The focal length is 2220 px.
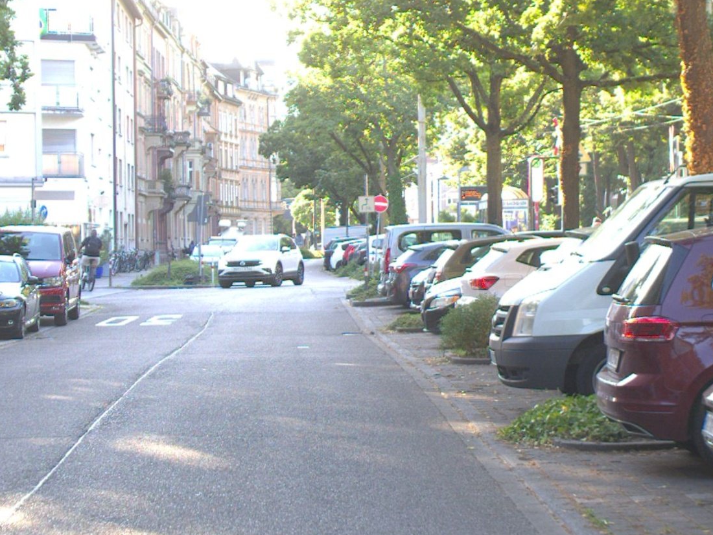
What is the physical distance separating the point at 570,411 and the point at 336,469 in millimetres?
2662

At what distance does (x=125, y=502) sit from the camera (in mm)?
12688

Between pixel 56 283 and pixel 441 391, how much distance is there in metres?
22.8

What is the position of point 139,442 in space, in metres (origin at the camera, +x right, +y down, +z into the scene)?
(-1.59, 1.27, 16.19)

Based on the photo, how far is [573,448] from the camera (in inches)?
618

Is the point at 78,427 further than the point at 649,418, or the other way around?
the point at 78,427

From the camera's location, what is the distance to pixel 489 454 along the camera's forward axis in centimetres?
1573

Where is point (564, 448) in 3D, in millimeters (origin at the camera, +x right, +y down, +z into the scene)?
(1469, 1269, 15744)

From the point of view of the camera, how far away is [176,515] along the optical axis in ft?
39.7

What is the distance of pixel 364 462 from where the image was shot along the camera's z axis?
49.3 feet

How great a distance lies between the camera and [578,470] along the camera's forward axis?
1451 centimetres

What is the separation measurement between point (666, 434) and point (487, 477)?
126 centimetres

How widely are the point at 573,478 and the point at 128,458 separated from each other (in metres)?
3.09

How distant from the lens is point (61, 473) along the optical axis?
14.2 meters

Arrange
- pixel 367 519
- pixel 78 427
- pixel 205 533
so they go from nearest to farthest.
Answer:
pixel 205 533
pixel 367 519
pixel 78 427

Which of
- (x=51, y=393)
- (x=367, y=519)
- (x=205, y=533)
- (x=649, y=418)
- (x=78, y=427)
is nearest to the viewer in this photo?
(x=205, y=533)

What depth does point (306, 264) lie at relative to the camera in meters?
68.5

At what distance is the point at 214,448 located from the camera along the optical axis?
1582cm

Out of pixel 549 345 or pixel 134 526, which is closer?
pixel 134 526

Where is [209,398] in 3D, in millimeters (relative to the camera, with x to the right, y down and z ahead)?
(-1348, 1194, 20329)

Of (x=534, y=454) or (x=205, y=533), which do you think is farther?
(x=534, y=454)

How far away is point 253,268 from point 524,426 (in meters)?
49.5

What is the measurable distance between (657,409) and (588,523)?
1853 mm
